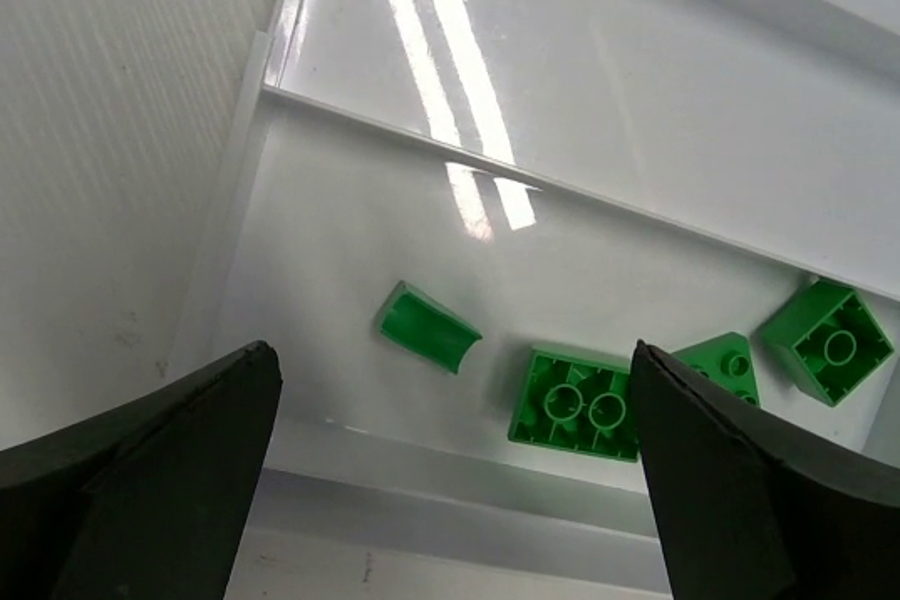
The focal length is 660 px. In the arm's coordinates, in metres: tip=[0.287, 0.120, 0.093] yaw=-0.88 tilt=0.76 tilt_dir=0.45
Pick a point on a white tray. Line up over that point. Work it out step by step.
White tray: at (527, 104)
Spot straight below the gripper: (419, 307)
Gap right in the picture: about 0.038 m
Gap up in the picture: about 0.065 m
Picture right, in the arm's axes = (cos(yaw), sin(yaw)) = (cos(-0.88), sin(-0.88)) = (0.637, -0.771)
Picture up, in the arm's axes = (-sin(yaw), cos(yaw)) = (0.771, 0.637)
Move = gap right * picture right + gap up * picture up = 0.038 * (0.637, -0.771) + 0.065 * (0.771, 0.637) = (0.074, 0.012) m
Goal = tip + move = (0.287, 0.120) + (0.074, 0.012) = (0.361, 0.132) m
Length of the move = sqrt(0.074^2 + 0.012^2) = 0.075 m
Already lined up (within 0.02 m)? 0.075 >= 0.02, so no
